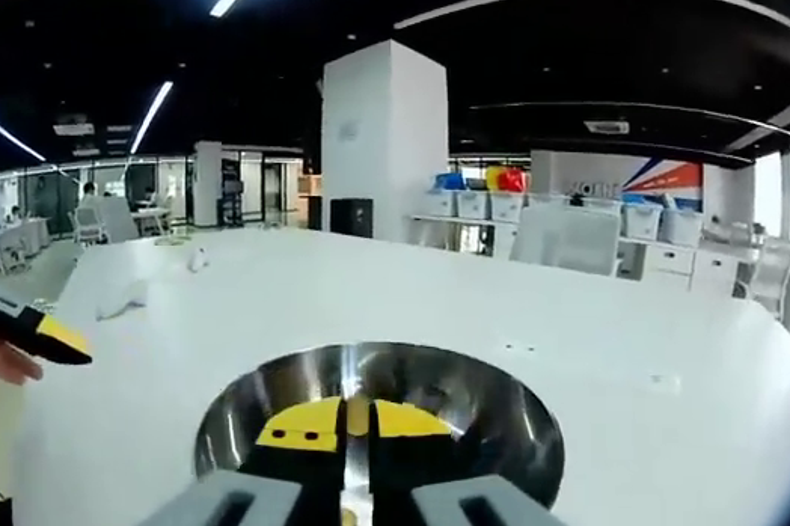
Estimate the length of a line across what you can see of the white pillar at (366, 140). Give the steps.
True span ≈ 140.8 cm
Endpoints: (321, 140), (447, 140)
Apparent span = 447 - 321 = 126 px
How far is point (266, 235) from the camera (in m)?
1.478
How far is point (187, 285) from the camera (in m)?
0.682
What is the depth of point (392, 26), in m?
2.668
